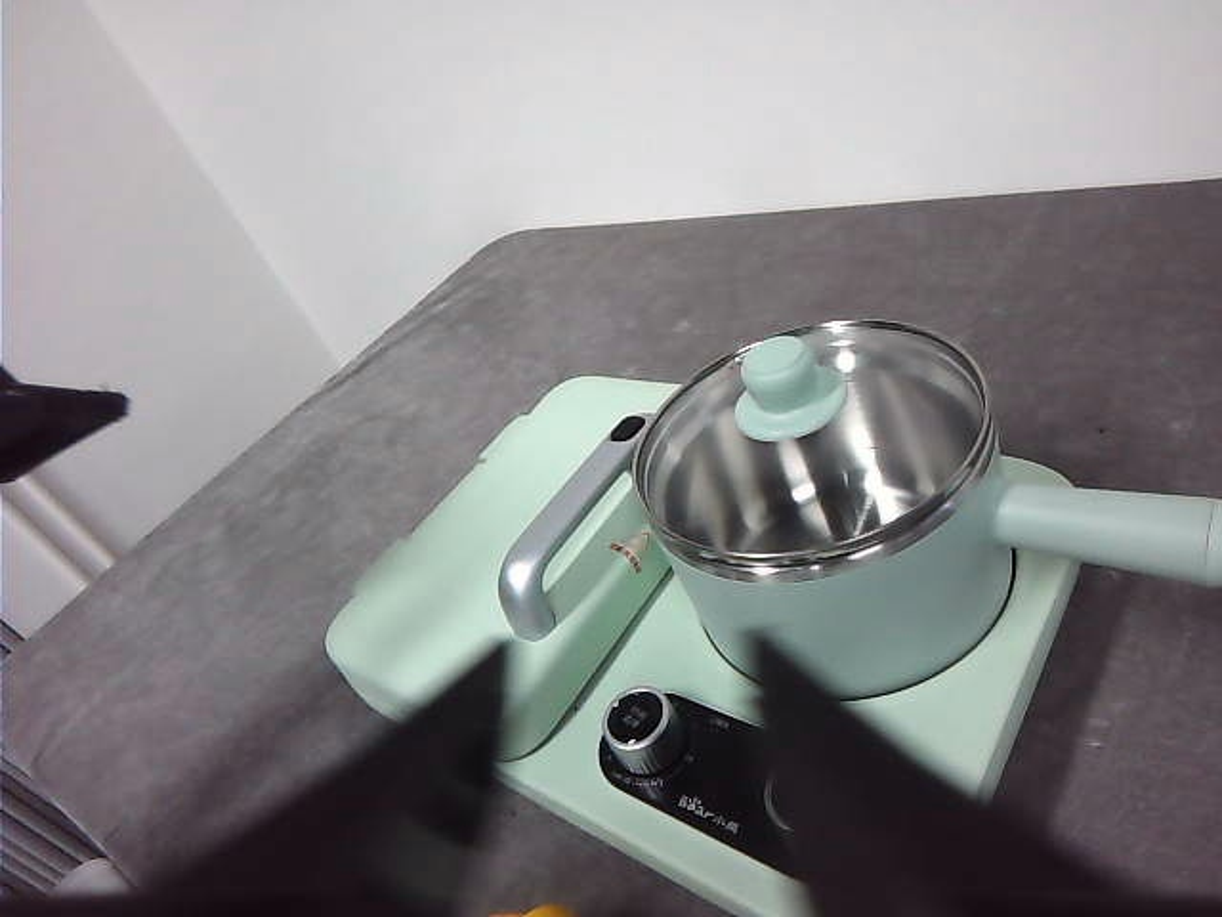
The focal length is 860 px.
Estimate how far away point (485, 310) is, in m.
0.99
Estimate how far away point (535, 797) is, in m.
0.42
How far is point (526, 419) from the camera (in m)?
0.60
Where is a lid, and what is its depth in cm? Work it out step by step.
Location: (804, 469)
Edge pixels: (645, 508), (987, 391)
Apparent span = √((987 − 645)² + (508 − 391)²) = 361 px
Physical span ≈ 15.5 cm
Depth = focal length × physical span / apparent span = 860 × 15.5 / 361 = 36.9 cm
